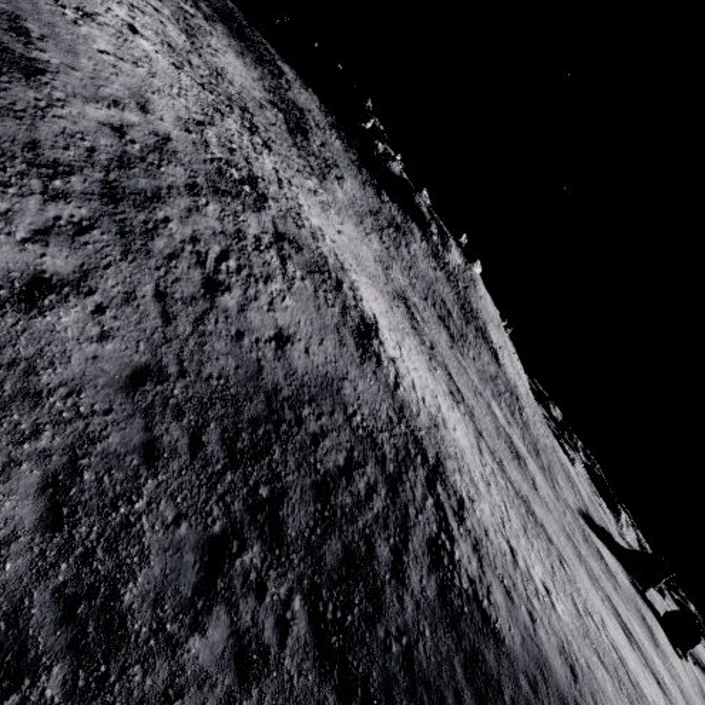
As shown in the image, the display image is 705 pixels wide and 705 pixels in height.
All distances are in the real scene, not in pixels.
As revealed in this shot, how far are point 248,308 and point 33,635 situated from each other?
10696mm

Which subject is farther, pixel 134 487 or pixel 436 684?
pixel 436 684

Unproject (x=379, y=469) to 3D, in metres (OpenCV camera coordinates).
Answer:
(0.89, 4.01, 15.70)

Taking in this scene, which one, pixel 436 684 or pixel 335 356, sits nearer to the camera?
pixel 436 684

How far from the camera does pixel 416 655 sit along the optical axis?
37.5 feet

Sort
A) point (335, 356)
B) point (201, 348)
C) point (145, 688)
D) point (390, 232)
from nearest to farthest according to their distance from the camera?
point (145, 688) → point (201, 348) → point (335, 356) → point (390, 232)

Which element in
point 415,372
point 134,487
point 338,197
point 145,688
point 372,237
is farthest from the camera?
point 372,237

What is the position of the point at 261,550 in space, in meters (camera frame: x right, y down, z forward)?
(-1.98, 4.26, 9.67)

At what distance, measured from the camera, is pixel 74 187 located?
1149 cm

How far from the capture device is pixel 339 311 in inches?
892

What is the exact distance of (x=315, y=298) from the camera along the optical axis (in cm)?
2083

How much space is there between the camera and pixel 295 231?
81.4 ft

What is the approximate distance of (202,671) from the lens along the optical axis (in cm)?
730

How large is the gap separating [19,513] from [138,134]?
13.9 metres

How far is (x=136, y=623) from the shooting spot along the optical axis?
22.7 feet

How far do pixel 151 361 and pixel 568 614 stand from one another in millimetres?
24023

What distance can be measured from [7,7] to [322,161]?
45.7 metres

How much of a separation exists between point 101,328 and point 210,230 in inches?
295

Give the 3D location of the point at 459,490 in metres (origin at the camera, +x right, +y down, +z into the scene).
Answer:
(4.74, 6.23, 20.83)

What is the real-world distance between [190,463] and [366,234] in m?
47.0

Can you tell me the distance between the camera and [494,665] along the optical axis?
13.8 m

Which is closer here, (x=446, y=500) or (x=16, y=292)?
(x=16, y=292)

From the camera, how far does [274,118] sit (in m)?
47.6
